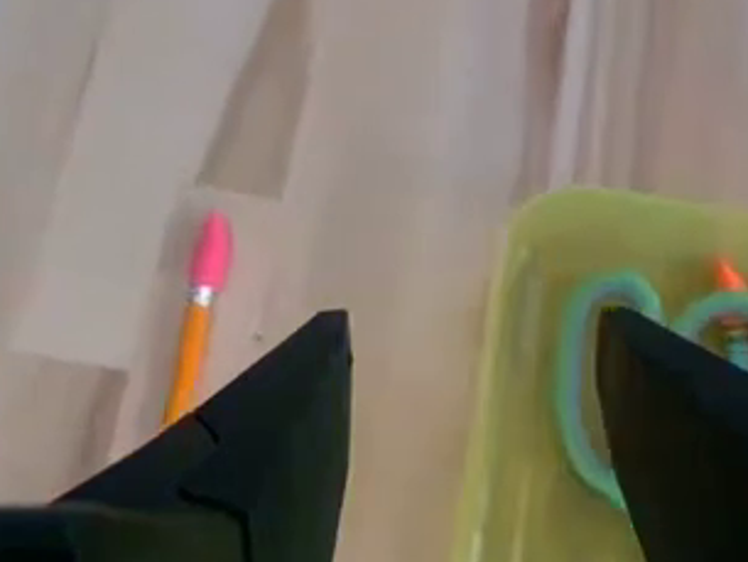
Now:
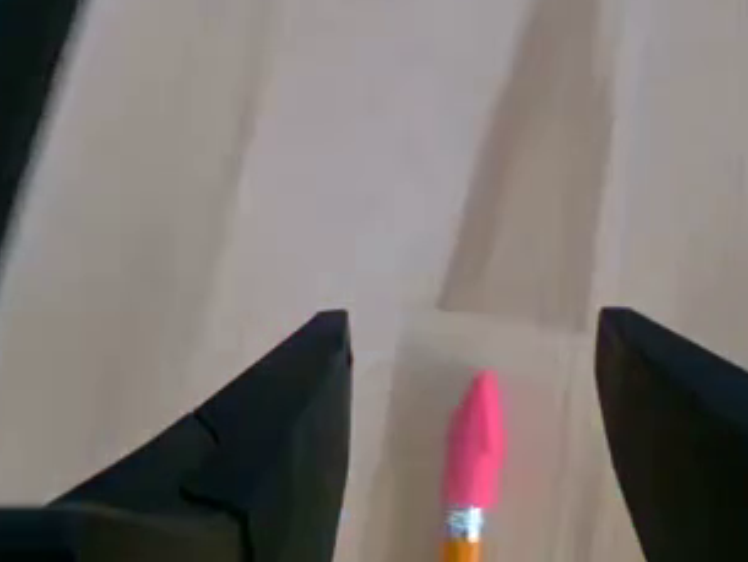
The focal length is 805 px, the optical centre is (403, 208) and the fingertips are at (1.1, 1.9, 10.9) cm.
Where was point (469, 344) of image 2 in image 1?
[214, 203]
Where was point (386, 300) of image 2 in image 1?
[167, 181]
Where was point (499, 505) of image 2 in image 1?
[223, 291]
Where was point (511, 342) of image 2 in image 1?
[237, 202]
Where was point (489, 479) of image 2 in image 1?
[217, 275]
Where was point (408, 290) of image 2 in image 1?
[180, 175]
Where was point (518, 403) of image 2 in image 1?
[239, 234]
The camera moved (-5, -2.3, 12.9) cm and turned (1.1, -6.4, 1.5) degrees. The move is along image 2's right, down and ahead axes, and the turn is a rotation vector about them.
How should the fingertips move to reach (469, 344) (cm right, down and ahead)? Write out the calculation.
Same point in image 1: (214, 203)
Lens distortion: small
Corrected for the turn = (214, 203) rotated by (-1.1, 6.4, -1.5) degrees = (307, 222)
Disparity in x = 307 − 469 = -162 px
Pixels from centre = 307 − 403 = -96 px
Depth = (focal length × move right − pixels from centre × move ahead) ÷ disparity = (805 × (-5) − (-96) × 12.9) ÷ (-162) = (-4025 − (-1238.4)) ÷ (-162) = -2786.6 ÷ (-162) = 17.2 cm
Right of the camera = (x − centre x) × depth ÷ focal length = (469 − 403) × 17.2 ÷ 805 = 1.4 cm
Down from the camera = (y − centre y) × depth ÷ focal length = (344 − 208) × 17.2 ÷ 805 = 2.9 cm
Offset = (right, down, depth) − fingertips = (1.4, 2.9, 17.2) − (1.1, 1.9, 10.9) = (0.3, 1.0, 6.3) cm
Between the fingers? no
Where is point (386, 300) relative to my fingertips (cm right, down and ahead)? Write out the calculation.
Same point in image 1: (167, 181)
Lens distortion: small
Corrected for the turn = (167, 181) rotated by (-1.1, 6.4, -1.5) degrees = (262, 202)
Disparity in x = 262 − 386 = -124 px
Pixels from centre = 262 − 403 = -141 px
Depth = (focal length × move right − pixels from centre × move ahead) ÷ disparity = (805 × (-5) − (-141) × 12.9) ÷ (-124) = (-4025 − (-1818.9)) ÷ (-124) = -2206.1 ÷ (-124) = 17.8 cm
Right of the camera = (x − centre x) × depth ÷ focal length = (386 − 403) × 17.8 ÷ 805 = -0.4 cm
Down from the camera = (y − centre y) × depth ÷ focal length = (300 − 208) × 17.8 ÷ 805 = 2.0 cm
Offset = (right, down, depth) − fingertips = (-0.4, 2.0, 17.8) − (1.1, 1.9, 10.9) = (-1.5, 0.1, 6.9) cm
Between the fingers? no
